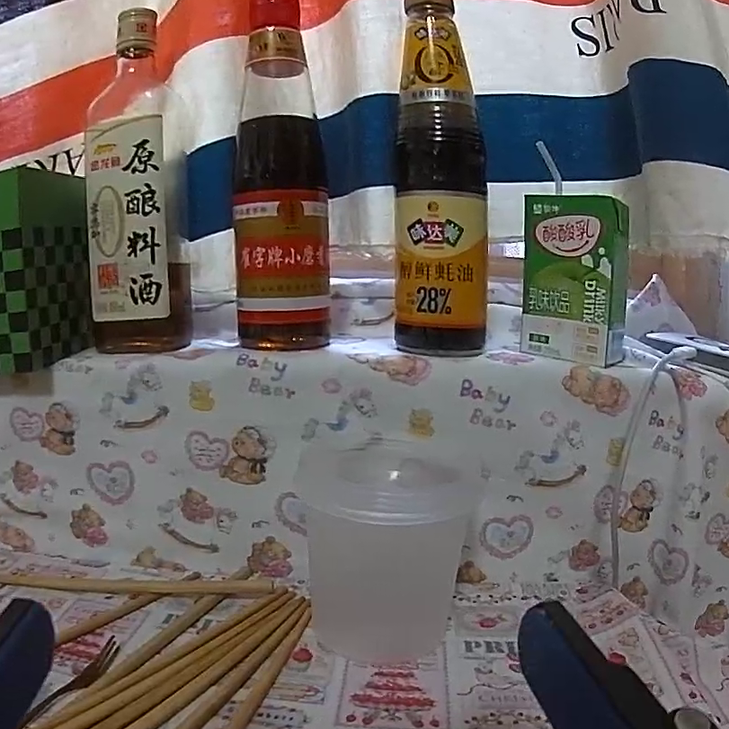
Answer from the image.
At which pixel can you see the translucent plastic cup, and how far away, in inches? Not visible? Then just say "N/A". column 386, row 557, 9.6 inches
Where in the image do you see a green drink carton, and how far from the camera (in inches)? Not visible? Then just say "N/A". column 575, row 279, 11.7 inches
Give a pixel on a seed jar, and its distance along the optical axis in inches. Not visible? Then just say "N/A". N/A
Where in the image can you see the small metal fork? Not visible? Then just say "N/A". column 82, row 678
